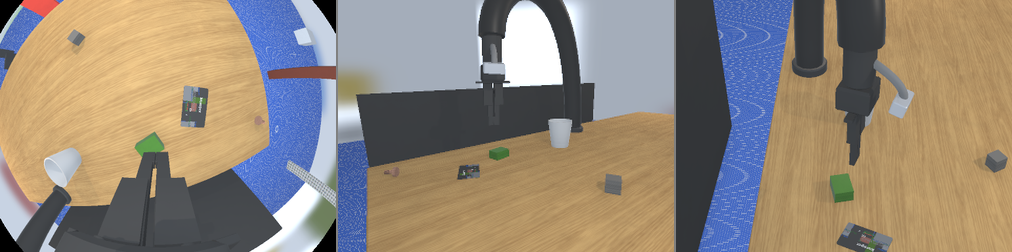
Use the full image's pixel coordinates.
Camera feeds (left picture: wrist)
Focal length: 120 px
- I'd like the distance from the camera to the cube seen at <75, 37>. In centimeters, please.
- 15.7 centimeters.
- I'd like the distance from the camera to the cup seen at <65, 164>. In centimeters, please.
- 18.5 centimeters.
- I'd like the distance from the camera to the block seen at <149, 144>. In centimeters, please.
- 23.2 centimeters.
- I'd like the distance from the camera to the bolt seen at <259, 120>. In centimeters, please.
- 24.4 centimeters.
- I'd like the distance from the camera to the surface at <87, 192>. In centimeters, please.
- 28.4 centimeters.
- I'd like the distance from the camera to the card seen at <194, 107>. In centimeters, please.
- 24.3 centimeters.
